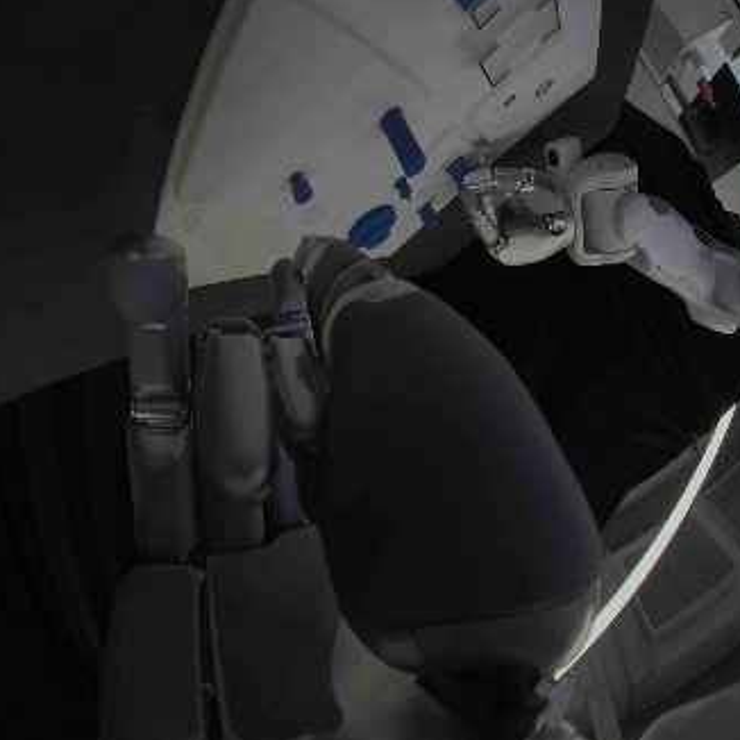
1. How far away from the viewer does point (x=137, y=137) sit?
11.1 cm.
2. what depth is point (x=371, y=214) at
31.9 cm.
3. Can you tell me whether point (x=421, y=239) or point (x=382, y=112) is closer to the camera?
Point (x=382, y=112).
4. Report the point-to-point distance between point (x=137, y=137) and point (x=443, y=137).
24.8 cm.
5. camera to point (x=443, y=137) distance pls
24.6 cm.
